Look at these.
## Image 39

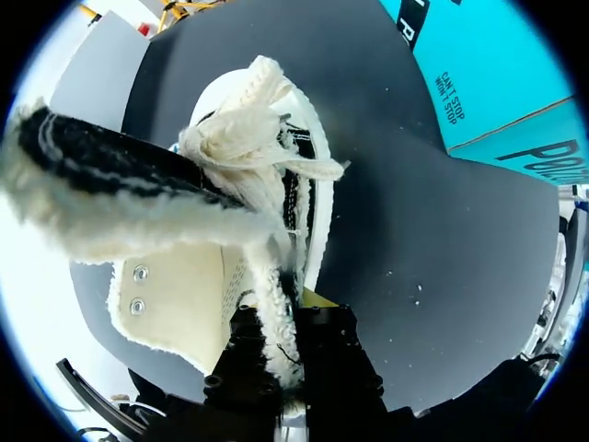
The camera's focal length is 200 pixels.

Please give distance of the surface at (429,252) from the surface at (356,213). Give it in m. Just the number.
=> 0.076
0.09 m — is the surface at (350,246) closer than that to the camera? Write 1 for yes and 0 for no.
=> 0
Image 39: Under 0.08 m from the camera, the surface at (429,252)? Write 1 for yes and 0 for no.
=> 0
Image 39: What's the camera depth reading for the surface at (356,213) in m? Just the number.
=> 0.141
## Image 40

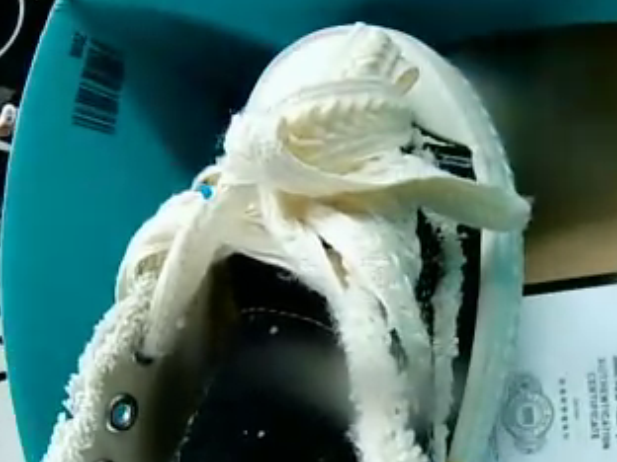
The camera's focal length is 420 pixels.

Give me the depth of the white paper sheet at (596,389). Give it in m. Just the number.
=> 0.147
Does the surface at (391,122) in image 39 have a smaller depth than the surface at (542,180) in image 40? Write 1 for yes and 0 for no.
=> 1
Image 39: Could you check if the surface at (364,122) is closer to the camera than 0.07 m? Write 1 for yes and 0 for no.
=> 0
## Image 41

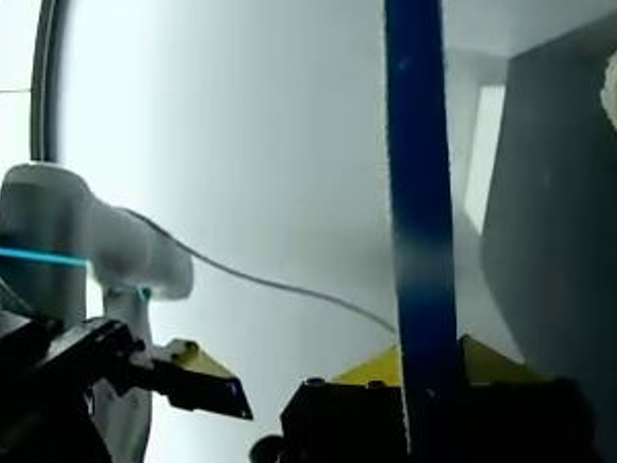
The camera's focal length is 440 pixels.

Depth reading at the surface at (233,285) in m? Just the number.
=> 1.759
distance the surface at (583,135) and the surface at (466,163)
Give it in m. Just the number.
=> 1.237
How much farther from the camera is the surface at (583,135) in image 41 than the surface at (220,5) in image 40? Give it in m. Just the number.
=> 0.158
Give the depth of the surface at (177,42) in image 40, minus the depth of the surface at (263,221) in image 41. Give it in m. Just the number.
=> -1.487
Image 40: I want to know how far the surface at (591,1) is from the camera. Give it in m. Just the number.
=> 0.152
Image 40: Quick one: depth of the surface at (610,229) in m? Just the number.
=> 0.157
